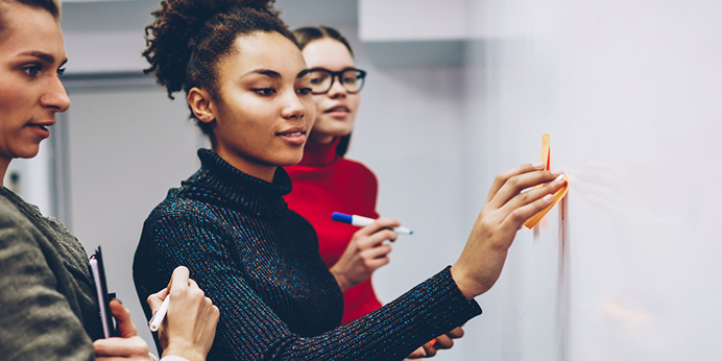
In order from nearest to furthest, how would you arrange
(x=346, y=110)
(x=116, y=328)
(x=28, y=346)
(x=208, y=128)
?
1. (x=28, y=346)
2. (x=116, y=328)
3. (x=208, y=128)
4. (x=346, y=110)

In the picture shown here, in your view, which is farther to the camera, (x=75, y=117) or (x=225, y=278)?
(x=75, y=117)

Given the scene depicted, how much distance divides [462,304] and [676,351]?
288mm

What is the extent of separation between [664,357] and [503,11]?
39.3 inches

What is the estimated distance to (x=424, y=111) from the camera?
268 cm

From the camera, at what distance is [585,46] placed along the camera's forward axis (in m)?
0.82

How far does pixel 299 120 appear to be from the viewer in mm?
1021

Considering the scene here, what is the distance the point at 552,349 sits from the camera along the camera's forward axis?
1001 millimetres

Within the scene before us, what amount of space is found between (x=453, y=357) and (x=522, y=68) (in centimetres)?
167

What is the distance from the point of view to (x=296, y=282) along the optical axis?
0.97m

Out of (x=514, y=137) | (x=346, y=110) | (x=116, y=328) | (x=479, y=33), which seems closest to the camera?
(x=116, y=328)

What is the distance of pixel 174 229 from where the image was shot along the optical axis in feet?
2.92

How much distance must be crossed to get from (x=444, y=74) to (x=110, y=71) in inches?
55.9

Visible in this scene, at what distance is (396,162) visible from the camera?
2.69 metres

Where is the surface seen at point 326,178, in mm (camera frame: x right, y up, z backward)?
(-82, 4, -1578)

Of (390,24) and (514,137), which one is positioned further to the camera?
(390,24)

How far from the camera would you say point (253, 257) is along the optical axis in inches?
36.3

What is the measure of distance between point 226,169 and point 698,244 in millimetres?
646

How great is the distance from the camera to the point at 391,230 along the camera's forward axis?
142 centimetres

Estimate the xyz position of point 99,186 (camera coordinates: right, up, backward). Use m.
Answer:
(-1.12, -0.02, -2.89)

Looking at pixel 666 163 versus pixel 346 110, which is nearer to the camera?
pixel 666 163

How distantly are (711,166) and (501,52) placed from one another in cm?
100

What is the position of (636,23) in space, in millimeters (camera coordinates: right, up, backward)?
(268, 152, -651)
